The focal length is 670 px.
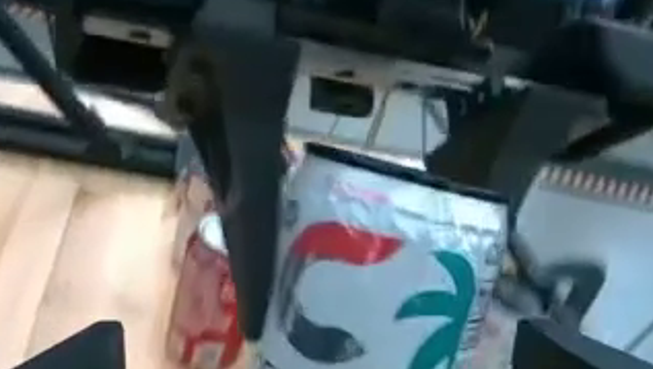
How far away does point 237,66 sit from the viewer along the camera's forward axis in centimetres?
17.3

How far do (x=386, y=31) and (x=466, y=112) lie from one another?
1.65 inches

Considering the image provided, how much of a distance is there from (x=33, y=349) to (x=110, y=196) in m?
0.239

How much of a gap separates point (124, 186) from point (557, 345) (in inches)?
27.00

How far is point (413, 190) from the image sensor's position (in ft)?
0.512

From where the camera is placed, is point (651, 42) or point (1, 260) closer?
point (651, 42)

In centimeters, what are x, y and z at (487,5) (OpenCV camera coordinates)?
(4.6, -5.1, 20.3)

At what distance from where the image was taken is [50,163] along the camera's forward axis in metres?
0.726

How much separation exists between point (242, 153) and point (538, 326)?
0.314 feet

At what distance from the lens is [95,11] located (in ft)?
0.566

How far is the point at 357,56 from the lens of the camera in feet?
0.649

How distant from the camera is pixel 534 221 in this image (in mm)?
3018

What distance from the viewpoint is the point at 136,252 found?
0.636 m

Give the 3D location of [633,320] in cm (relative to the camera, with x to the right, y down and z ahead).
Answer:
(112.0, 50.6, 253.9)

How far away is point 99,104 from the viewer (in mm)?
882

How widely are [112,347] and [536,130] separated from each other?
146mm

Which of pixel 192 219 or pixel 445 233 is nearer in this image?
pixel 445 233

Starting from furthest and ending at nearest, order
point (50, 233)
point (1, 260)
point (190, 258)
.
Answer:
point (50, 233) → point (1, 260) → point (190, 258)

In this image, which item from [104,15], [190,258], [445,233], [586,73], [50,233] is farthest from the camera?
[50,233]

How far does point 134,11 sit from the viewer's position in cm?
17.3

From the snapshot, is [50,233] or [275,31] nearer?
[275,31]

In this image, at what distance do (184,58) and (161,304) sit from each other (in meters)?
0.444

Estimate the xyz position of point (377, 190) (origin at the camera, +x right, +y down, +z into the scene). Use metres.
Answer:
(0.011, 0.002, 0.156)
